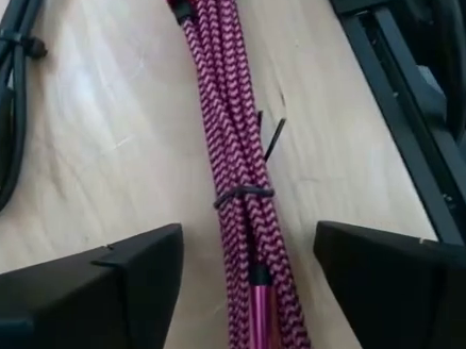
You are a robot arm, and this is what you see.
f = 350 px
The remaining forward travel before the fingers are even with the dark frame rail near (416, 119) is 0.029 m.
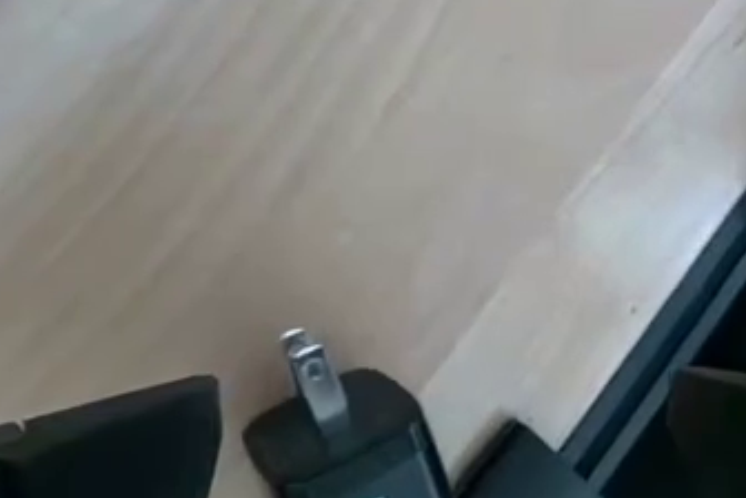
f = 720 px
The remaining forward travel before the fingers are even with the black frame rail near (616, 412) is 0.091 m.
